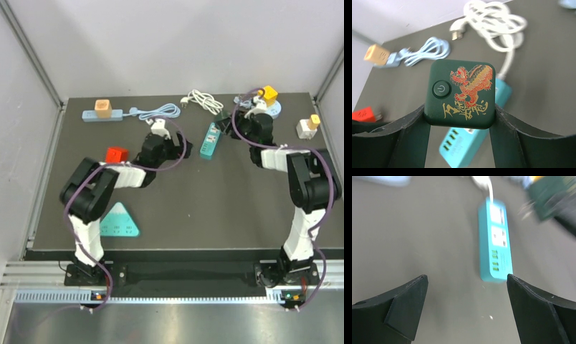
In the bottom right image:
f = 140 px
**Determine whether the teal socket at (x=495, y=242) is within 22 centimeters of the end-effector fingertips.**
Yes.

